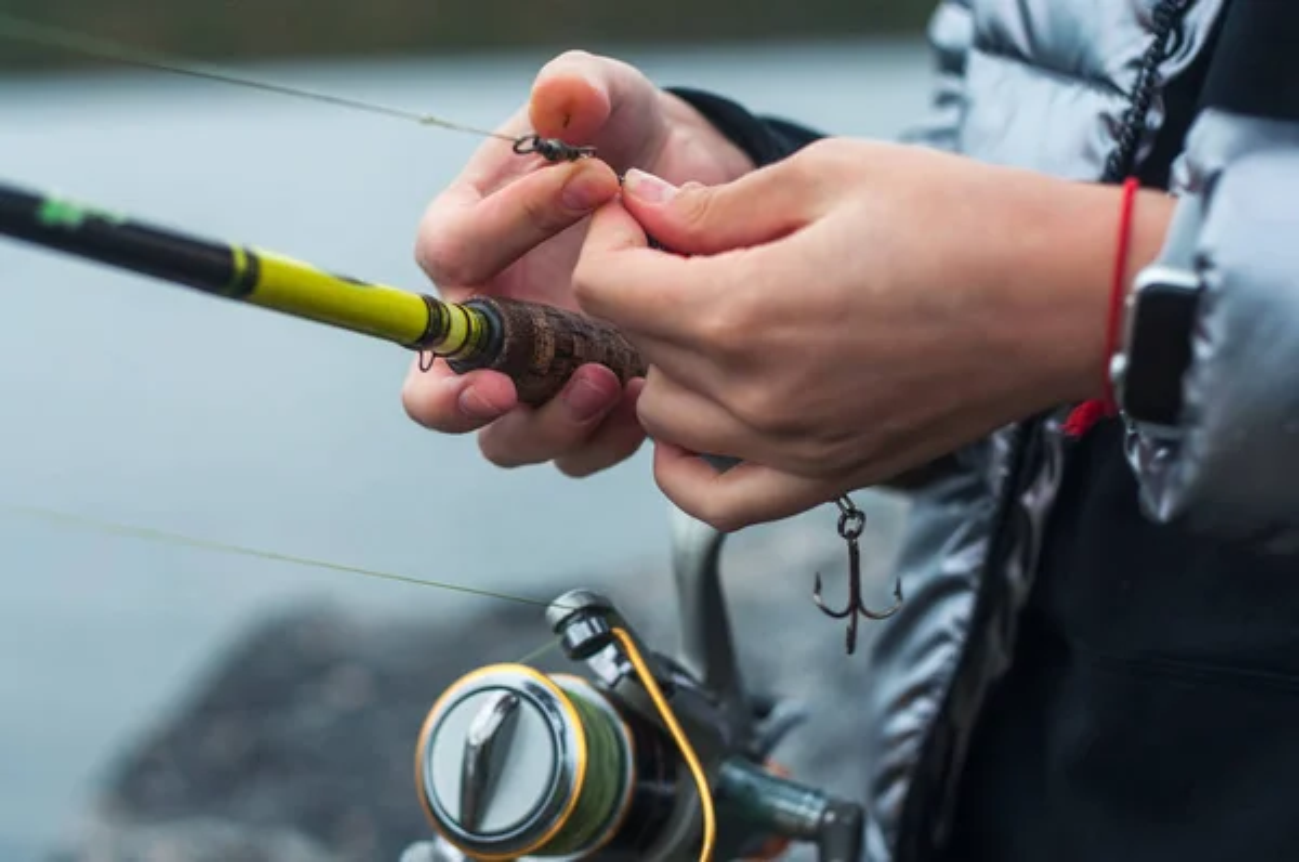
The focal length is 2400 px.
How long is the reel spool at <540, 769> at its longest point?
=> Around 0.063 m.
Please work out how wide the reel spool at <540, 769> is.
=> Around 0.045 m.
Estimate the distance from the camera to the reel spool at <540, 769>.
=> Around 0.577 m.
